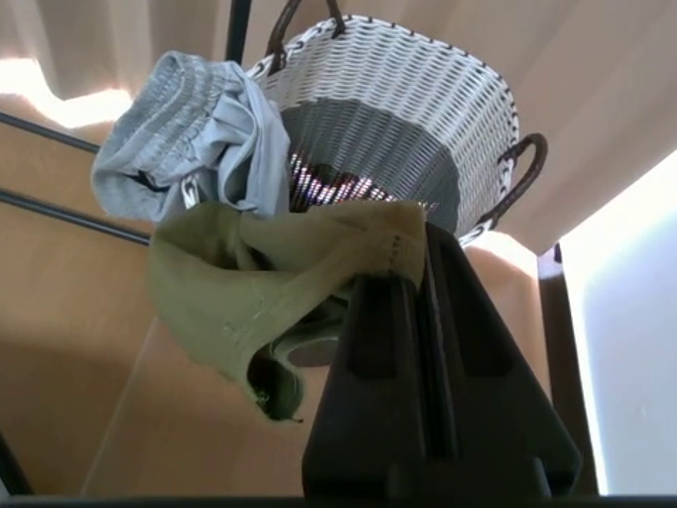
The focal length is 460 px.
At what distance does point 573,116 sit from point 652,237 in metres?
0.283

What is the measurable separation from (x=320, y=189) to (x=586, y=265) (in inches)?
24.44

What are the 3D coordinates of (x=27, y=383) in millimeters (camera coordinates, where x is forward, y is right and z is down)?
(691, -443, 185)

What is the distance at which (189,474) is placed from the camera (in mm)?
696

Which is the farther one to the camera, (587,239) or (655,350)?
(587,239)

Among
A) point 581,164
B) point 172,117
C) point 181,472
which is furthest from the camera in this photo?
point 581,164

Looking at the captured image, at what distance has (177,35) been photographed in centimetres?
82.4

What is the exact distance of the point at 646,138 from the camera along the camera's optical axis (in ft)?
2.713

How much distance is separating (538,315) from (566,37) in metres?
0.617

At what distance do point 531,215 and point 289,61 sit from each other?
2.382 feet

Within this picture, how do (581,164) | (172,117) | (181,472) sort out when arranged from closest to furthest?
(172,117)
(181,472)
(581,164)

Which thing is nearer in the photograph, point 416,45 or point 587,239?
point 416,45

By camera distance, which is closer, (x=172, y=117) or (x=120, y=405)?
(x=172, y=117)

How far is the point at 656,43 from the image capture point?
710 mm

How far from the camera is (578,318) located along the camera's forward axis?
3.210 ft

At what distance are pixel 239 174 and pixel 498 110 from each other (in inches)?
17.42

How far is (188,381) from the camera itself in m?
0.747

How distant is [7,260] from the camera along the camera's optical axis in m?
0.757

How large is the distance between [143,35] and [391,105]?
0.457 m

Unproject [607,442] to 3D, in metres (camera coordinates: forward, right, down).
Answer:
(0.826, 0.512, 0.359)

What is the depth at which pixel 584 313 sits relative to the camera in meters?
0.964

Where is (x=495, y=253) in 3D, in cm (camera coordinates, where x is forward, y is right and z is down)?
(112.6, 39.7, -0.1)

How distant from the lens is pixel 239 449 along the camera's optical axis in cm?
73.1
